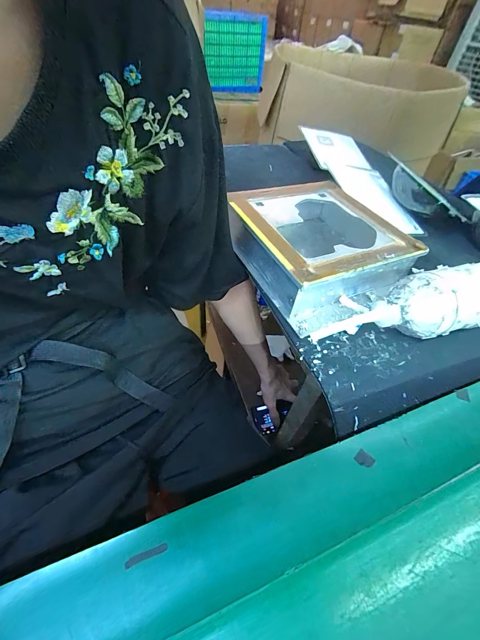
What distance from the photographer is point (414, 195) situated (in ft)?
1.597

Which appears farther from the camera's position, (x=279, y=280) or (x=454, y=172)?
(x=454, y=172)

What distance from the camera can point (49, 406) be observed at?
316mm

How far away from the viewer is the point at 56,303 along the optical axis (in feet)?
0.937

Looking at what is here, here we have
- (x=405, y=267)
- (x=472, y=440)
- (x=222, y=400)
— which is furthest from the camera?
(x=222, y=400)

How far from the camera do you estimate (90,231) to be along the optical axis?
9.48 inches

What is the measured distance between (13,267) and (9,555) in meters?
0.260

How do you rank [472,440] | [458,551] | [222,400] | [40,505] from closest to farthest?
[458,551], [472,440], [40,505], [222,400]

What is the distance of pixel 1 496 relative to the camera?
0.271 metres

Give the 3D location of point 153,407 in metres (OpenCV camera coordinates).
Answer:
(-0.117, 0.118, 0.373)

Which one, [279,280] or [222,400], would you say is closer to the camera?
[279,280]

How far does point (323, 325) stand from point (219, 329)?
0.512m

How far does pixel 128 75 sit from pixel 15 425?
0.335 meters

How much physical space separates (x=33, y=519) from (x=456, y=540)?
1.206ft

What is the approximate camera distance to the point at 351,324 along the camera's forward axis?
333 mm

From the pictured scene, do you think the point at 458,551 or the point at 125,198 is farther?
the point at 125,198

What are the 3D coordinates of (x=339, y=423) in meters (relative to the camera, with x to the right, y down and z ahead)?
(0.098, 0.101, 0.271)

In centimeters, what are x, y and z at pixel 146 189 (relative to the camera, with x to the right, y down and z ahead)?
(-8.3, -11.7, 24.7)

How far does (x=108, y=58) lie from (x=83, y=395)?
32.4cm

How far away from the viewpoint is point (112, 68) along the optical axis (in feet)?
0.596

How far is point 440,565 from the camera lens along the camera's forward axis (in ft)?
0.592

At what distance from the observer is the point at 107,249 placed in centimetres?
26.6

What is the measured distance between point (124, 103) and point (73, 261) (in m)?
0.133
